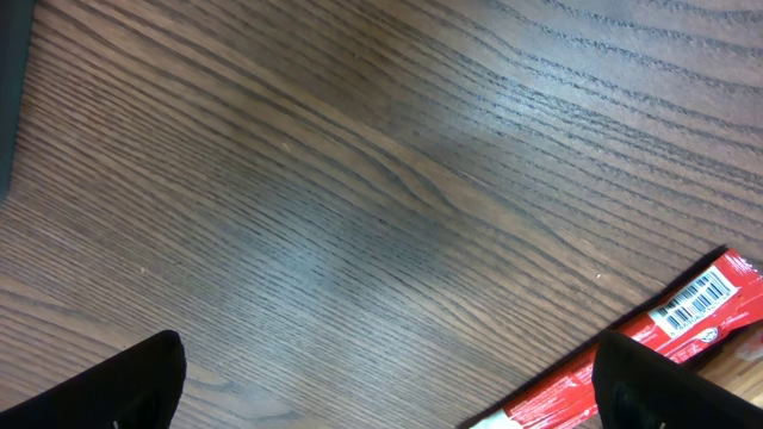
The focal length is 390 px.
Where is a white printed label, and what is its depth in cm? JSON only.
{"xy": [703, 296], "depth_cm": 16.4}
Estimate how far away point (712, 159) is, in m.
0.151
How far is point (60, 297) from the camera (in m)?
0.202
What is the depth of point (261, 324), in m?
0.198
